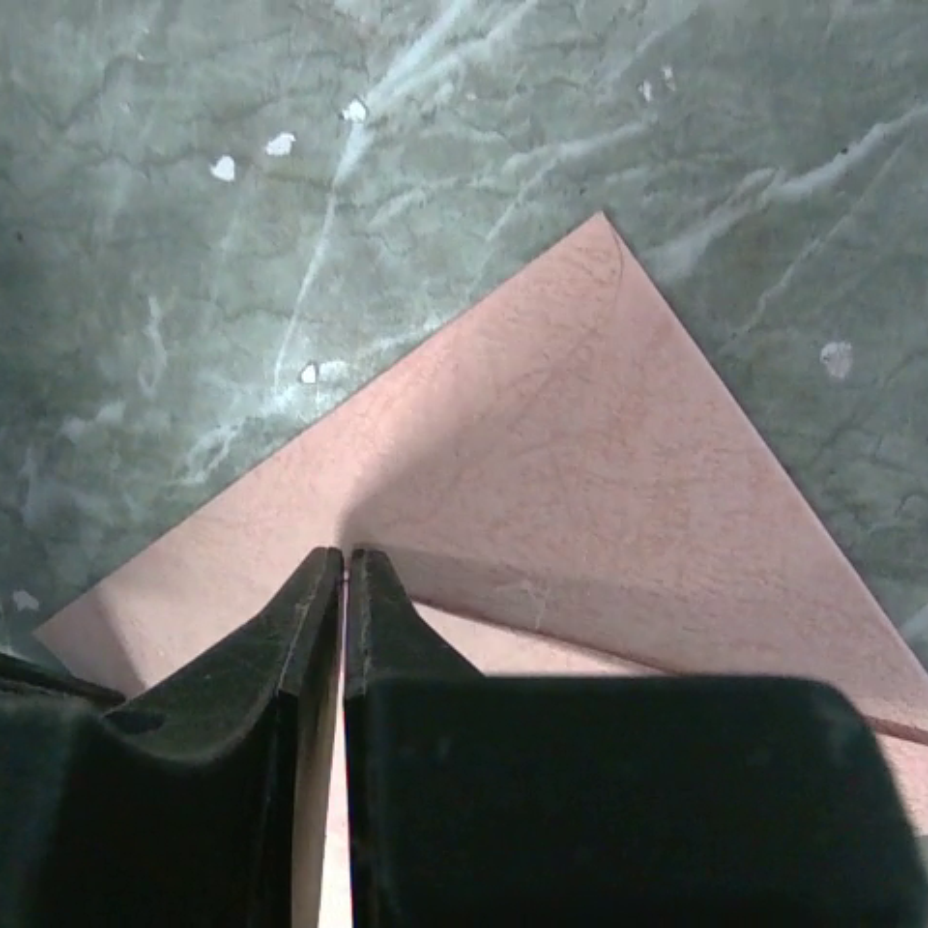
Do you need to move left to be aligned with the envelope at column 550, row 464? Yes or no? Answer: No
